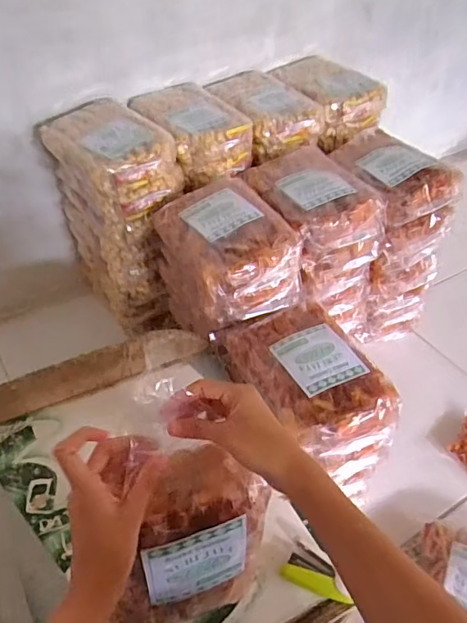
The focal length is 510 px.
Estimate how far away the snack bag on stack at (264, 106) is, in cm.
101.2
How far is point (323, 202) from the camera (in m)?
0.808
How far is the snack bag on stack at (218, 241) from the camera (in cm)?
77.6
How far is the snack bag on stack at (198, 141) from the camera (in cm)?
95.5
